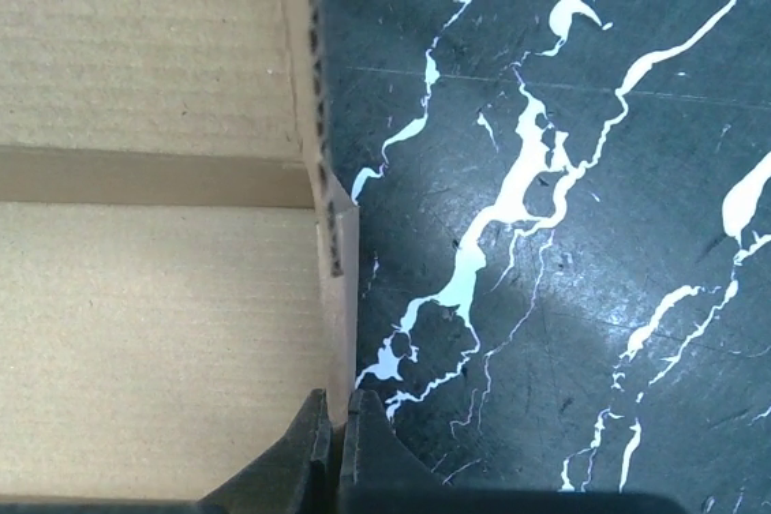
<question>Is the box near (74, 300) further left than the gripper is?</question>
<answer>Yes.</answer>
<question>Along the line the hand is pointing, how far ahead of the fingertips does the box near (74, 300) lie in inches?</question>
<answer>1.3 inches.</answer>
